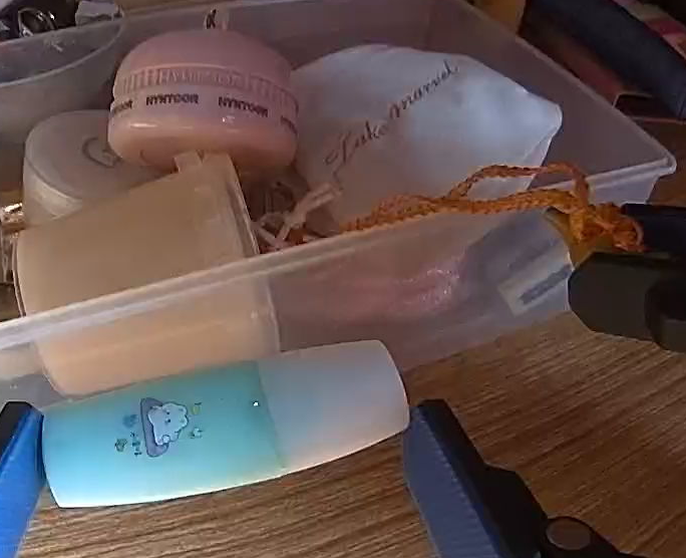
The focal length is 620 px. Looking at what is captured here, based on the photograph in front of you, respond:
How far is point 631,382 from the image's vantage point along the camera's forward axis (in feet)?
0.719

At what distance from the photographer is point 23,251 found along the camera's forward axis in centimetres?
15.4

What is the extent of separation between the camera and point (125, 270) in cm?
15.2

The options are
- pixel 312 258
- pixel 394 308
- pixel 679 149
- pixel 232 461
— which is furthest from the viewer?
pixel 679 149

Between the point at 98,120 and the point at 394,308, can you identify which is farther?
the point at 98,120

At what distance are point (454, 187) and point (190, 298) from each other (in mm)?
99

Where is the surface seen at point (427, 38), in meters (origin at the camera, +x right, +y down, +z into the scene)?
(0.047, -0.121, 0.297)

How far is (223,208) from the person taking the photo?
154mm

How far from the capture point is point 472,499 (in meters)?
0.088

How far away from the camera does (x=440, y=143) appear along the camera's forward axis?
0.657ft

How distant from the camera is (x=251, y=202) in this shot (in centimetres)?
18.4

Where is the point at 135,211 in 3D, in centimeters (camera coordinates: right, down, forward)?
(-5.6, -1.8, 15.9)

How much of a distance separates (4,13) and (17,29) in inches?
0.44

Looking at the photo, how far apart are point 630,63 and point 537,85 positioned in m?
0.140

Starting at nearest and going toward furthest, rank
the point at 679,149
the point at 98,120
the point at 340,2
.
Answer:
the point at 98,120 < the point at 340,2 < the point at 679,149

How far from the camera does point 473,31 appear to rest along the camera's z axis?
26.7 cm

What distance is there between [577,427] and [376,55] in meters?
0.153

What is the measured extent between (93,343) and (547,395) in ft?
0.513

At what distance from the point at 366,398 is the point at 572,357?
0.137 metres

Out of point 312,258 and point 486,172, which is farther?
point 486,172

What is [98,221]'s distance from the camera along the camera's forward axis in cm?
15.9

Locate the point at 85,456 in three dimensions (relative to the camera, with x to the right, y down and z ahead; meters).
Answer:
(-0.044, 0.032, 0.099)

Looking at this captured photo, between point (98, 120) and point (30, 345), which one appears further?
point (98, 120)
